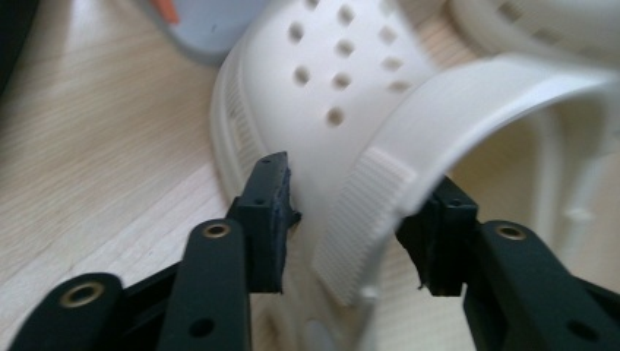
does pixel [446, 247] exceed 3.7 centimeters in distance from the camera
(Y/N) Y
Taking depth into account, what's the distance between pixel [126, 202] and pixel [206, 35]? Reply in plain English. Roughly 11.0 centimeters.
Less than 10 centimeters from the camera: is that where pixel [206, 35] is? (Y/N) N
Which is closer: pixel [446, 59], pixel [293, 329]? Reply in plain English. Closer: pixel [293, 329]
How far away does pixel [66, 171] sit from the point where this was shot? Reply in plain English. About 14.7 centimeters.
